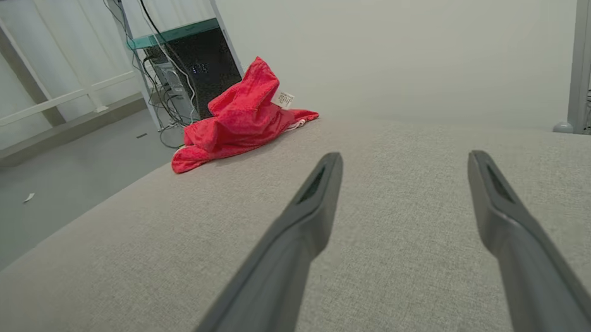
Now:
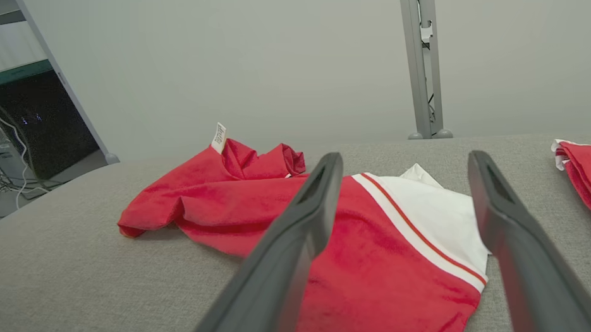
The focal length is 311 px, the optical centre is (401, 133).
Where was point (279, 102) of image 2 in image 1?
[414, 73]
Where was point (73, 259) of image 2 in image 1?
[242, 210]
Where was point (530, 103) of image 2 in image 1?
out of view
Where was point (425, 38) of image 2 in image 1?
out of view
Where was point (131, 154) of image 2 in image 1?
hidden
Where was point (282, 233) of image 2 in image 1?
on the gripper
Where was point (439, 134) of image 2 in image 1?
out of view
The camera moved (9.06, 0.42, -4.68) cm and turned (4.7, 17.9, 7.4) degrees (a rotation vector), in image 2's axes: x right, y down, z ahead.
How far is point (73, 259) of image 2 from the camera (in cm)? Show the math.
Same point in image 1: (242, 210)
Lens distortion: too large to triangulate
Depth by eye ≈ 31.3 cm
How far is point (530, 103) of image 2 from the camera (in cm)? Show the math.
Same point in image 1: out of view, so can't triangulate
Depth by eye ≈ 70.6 cm
